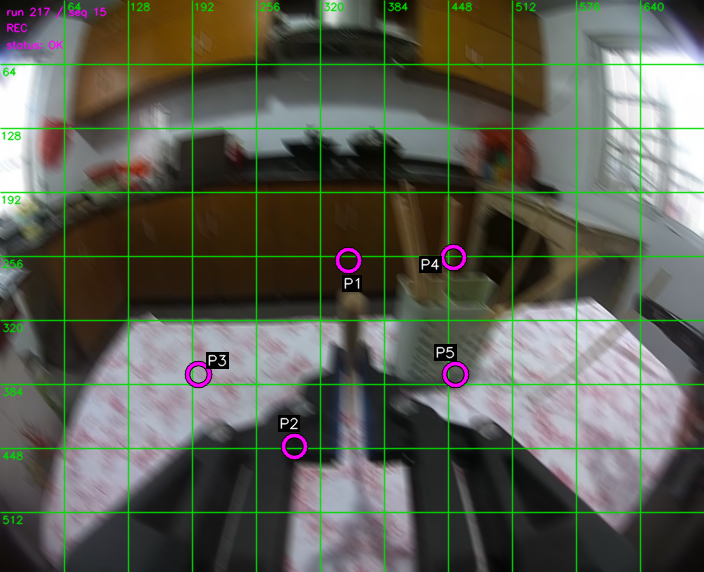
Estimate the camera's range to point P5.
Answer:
34.6 centimetres
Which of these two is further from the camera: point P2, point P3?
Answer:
Point P3
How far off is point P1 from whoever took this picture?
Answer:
156.9 centimetres
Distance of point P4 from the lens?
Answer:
167.4 centimetres
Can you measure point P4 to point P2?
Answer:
176.4 centimetres
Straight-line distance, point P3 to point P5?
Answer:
37.3 centimetres
